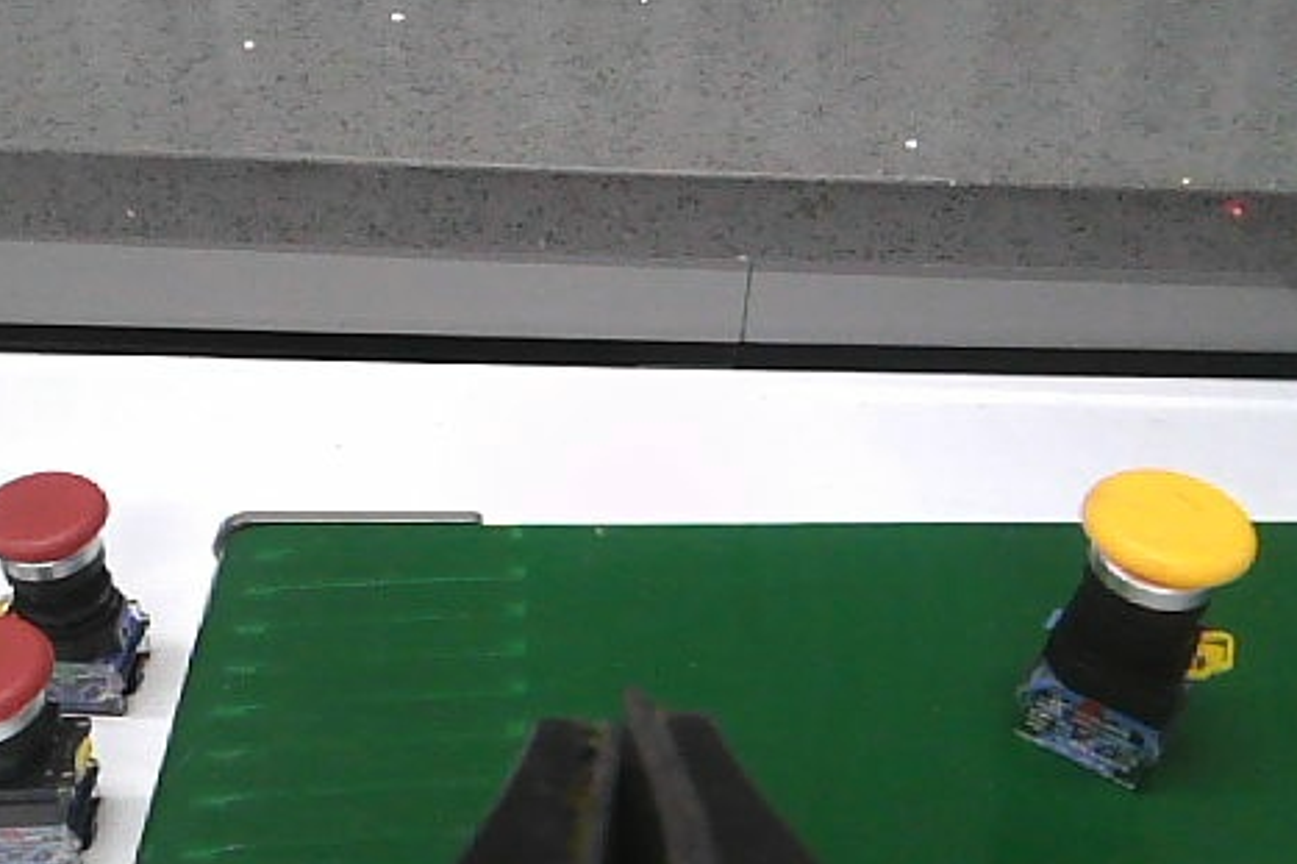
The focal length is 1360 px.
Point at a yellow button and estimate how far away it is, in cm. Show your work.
Pixel: (1170, 529)
Endpoints: (1087, 529), (1253, 529)
Apparent size = 1253 - 1087 = 166 px
Actual size ≈ 3.8 cm
Distance = focal length × actual size / apparent size = 1360 × 3.8 / 166 = 31.1 cm
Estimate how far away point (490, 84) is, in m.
0.60
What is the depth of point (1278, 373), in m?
0.62
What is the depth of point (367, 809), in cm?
33.3
